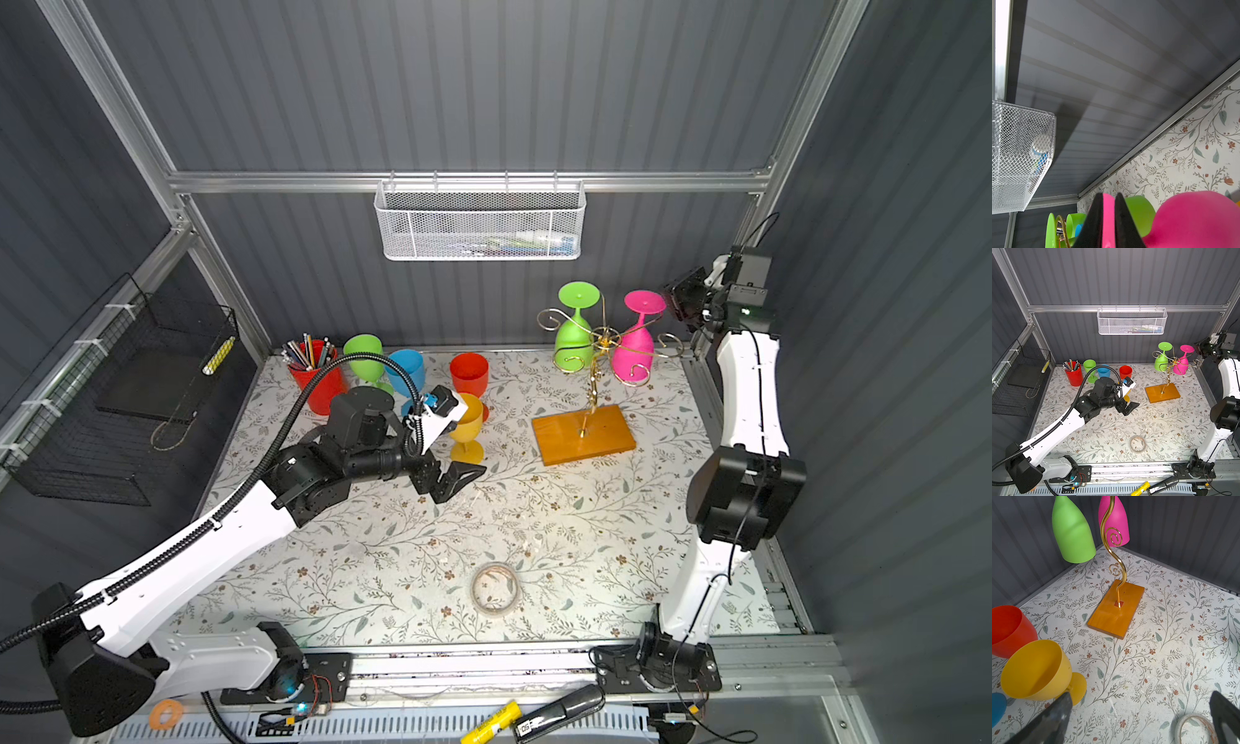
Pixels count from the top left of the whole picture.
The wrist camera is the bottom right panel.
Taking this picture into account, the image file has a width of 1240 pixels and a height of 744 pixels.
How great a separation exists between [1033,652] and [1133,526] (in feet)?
2.161

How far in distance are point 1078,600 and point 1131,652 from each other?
0.268m

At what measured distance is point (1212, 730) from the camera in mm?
269

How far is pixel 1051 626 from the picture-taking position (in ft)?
1.582

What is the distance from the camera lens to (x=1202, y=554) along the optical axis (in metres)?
0.537

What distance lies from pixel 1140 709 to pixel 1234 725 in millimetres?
303

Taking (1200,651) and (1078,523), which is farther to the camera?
(1200,651)

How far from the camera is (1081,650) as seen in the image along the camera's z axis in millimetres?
425

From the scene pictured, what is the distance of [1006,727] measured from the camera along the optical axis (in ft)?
1.136

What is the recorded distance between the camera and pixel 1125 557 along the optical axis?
661 mm

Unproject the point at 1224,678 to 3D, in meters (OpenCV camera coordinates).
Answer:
(0.294, 0.149, 0.333)

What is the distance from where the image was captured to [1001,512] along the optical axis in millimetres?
434

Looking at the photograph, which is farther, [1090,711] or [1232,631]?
[1232,631]

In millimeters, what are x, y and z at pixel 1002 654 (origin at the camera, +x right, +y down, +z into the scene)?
(-200, 58, 292)

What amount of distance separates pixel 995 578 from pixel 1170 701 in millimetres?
602

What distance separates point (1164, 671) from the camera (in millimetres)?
363

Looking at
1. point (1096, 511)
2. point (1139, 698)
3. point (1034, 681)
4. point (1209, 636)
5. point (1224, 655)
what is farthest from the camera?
point (1096, 511)
